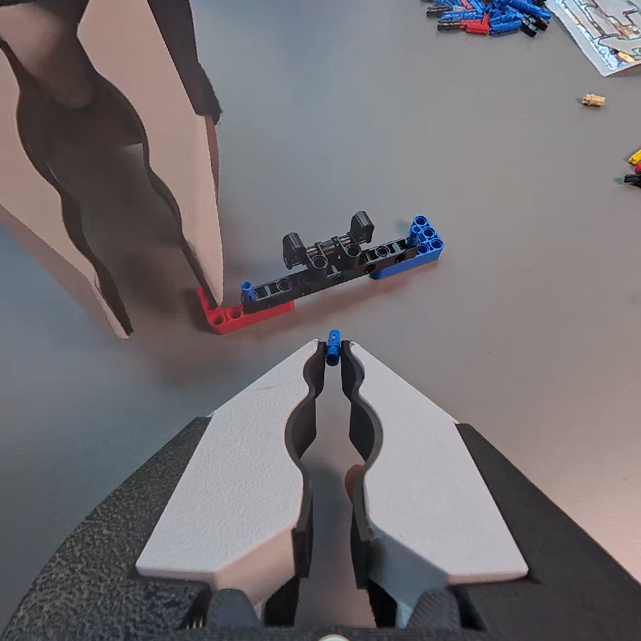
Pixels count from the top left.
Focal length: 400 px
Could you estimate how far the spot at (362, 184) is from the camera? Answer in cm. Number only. 23.6
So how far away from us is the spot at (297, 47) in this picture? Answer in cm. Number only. 29.8
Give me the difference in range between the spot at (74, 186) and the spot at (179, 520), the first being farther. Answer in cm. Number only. 16.0
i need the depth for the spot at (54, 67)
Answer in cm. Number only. 16.8
